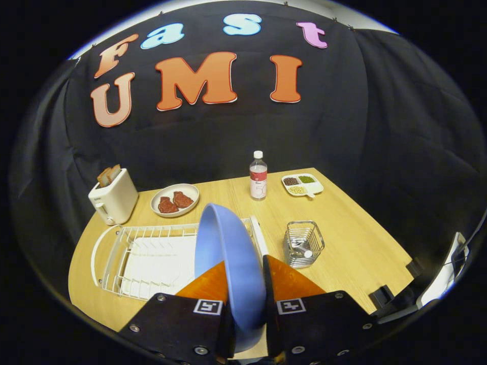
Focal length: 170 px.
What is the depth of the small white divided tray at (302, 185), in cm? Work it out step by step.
Physical size ≈ 16.6 cm
Opposite edges: (282, 183), (323, 186)
Size in pixels = √((323 − 282)² + (186 − 183)²) = 41 px
Depth = focal length × physical size ÷ size in pixels = 170 × 16.6 ÷ 41 = 68.8 cm
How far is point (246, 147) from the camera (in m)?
0.748
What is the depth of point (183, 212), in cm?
50.9
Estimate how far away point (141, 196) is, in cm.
62.5
